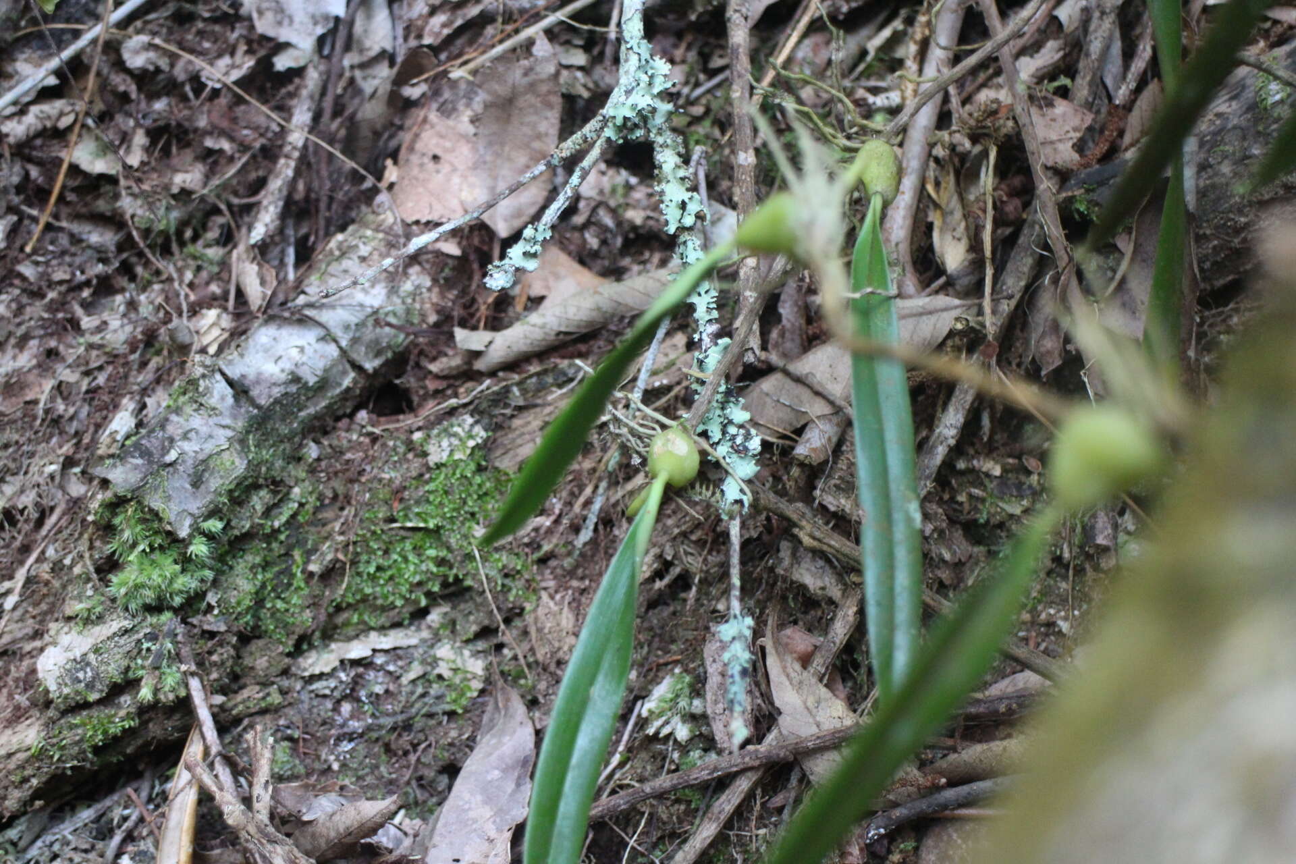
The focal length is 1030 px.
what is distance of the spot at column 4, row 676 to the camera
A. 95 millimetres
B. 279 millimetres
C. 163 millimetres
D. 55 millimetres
B
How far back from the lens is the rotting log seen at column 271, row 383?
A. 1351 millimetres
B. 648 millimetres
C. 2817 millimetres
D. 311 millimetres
D
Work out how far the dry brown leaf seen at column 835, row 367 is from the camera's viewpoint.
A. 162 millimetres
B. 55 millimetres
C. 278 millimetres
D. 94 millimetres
C
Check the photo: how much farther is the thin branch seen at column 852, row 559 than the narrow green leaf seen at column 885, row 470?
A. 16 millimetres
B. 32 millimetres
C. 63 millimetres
C
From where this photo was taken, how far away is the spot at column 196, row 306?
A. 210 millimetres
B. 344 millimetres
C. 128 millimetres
B
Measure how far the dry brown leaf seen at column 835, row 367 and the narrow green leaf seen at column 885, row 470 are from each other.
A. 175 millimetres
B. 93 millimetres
B
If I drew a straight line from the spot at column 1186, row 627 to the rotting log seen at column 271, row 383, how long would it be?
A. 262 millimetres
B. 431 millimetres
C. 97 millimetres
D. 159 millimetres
A
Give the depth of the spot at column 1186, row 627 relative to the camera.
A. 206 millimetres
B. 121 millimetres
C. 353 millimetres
B
